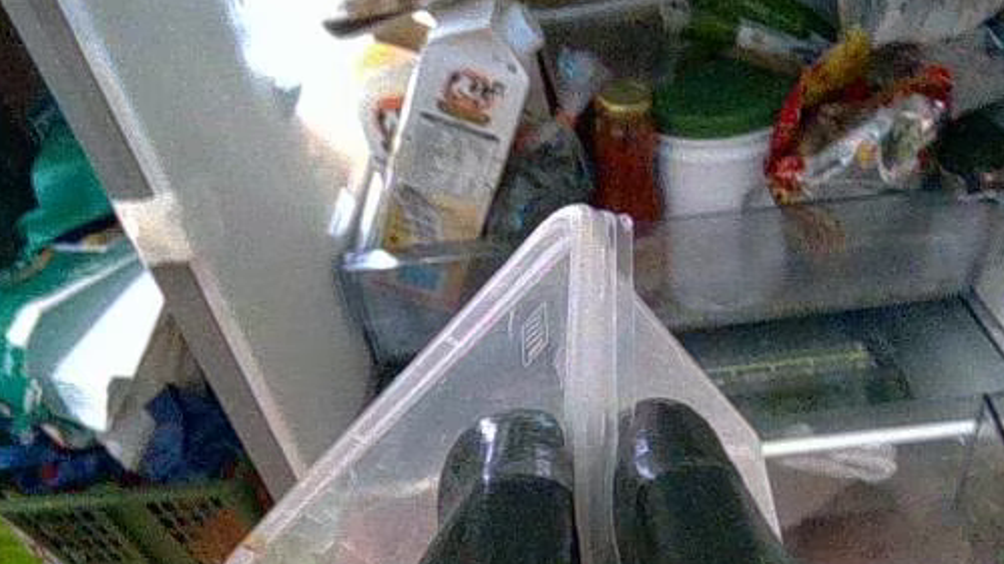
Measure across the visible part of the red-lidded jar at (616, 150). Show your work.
Actual span ≈ 4.1 cm
Edges: (593, 152), (655, 149)
Span in the image = √((655 - 593)² + (152 - 149)²) = 62 px
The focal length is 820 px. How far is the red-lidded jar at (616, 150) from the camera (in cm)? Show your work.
Depth = focal length · actual span / span in the image = 820 · 4.1 / 62 = 54.2 cm
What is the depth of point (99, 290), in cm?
62.2
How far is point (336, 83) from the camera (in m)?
0.57
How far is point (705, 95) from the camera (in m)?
0.53
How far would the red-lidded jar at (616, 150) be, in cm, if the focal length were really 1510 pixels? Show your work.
Depth = focal length · actual span / span in the image = 1510 · 4.1 / 62 = 99.9 cm
